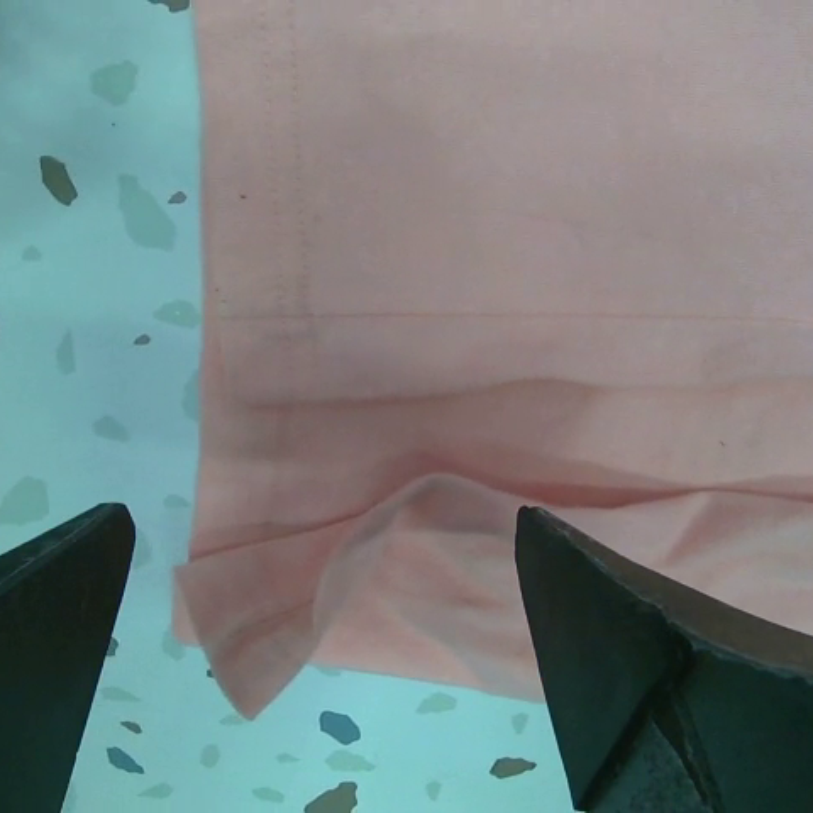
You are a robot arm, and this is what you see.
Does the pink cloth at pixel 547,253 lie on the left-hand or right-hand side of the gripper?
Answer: It's right for the pink cloth at pixel 547,253.
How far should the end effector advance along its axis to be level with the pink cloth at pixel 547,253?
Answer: About 0.063 metres.
